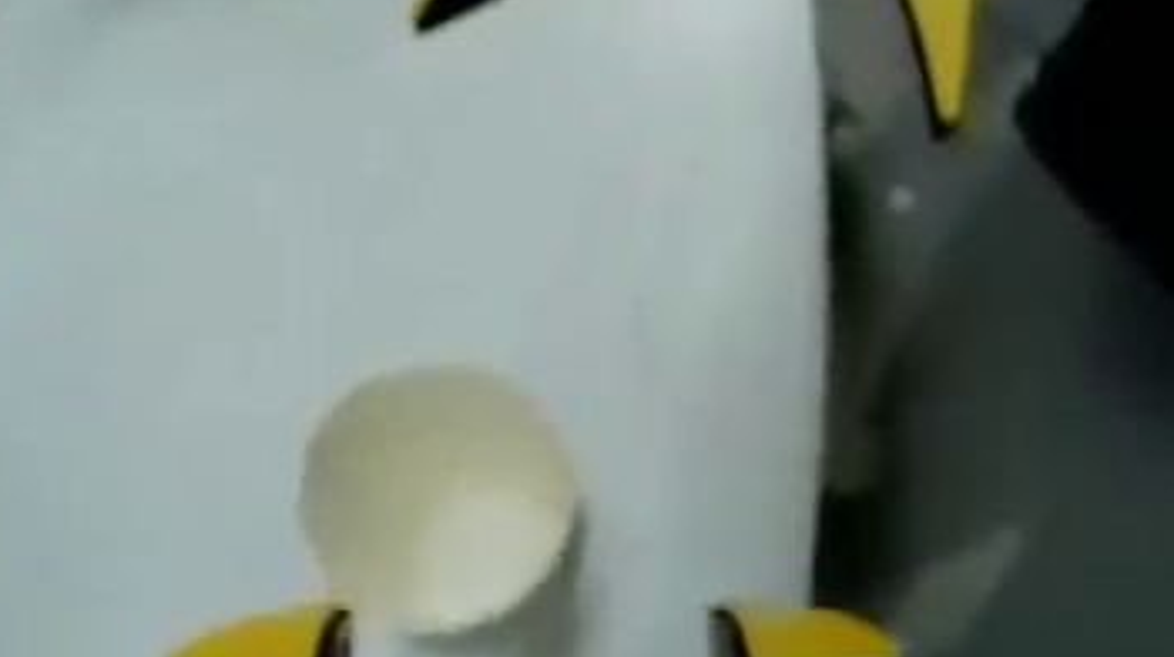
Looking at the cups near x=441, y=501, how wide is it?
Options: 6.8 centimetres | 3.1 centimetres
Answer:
6.8 centimetres
